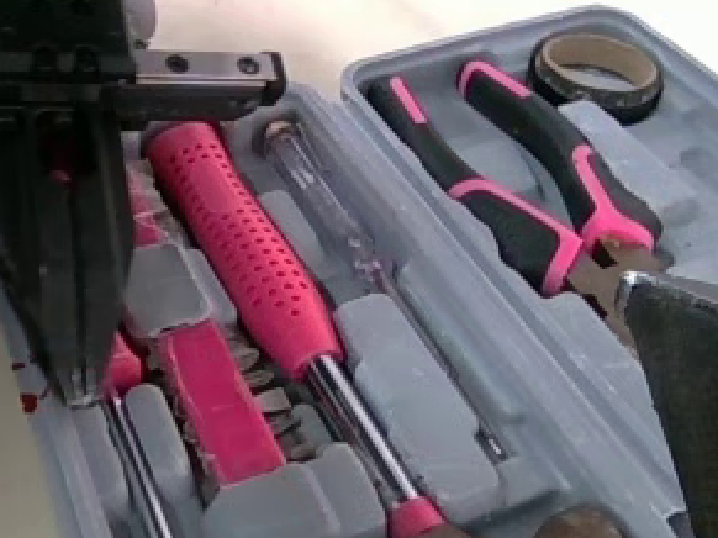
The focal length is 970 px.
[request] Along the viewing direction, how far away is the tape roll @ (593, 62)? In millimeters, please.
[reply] 351 mm.
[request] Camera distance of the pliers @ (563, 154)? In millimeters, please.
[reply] 304 mm.
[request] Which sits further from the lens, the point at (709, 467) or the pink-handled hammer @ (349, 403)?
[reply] The pink-handled hammer @ (349, 403).
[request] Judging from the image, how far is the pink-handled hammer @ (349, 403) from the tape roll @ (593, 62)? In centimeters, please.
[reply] 17.7 cm.
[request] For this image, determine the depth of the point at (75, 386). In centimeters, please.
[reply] 21.5 cm.
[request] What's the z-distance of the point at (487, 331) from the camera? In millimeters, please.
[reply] 247 mm.
